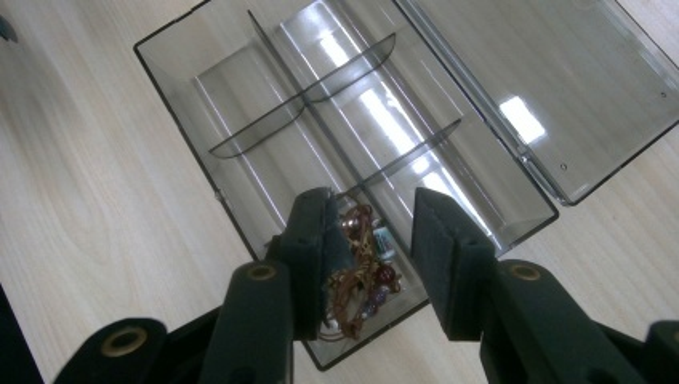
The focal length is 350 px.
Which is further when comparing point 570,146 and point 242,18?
point 242,18

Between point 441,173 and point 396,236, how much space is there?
44 millimetres

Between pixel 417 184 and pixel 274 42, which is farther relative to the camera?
pixel 274 42

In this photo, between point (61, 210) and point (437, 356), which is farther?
point (61, 210)

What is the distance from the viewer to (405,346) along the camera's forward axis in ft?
0.61

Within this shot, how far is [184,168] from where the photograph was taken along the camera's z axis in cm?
21.1

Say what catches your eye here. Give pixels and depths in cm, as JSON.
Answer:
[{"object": "box", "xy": [184, 103], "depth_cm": 21.8}, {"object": "jewellery", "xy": [365, 271], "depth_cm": 16.9}]

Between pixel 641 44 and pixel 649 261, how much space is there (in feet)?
0.41

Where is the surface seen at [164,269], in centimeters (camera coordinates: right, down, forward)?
(-10.2, 4.6, 20.3)

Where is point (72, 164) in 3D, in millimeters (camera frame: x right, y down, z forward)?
(-168, -18, 218)

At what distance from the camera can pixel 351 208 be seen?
18.5 centimetres

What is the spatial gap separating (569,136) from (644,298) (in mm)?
93

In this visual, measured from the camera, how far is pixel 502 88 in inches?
7.97

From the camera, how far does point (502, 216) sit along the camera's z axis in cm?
19.1

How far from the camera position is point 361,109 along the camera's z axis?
206mm

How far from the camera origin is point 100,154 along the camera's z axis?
0.713 feet

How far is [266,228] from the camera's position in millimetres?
202

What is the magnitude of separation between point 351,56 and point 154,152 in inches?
5.32
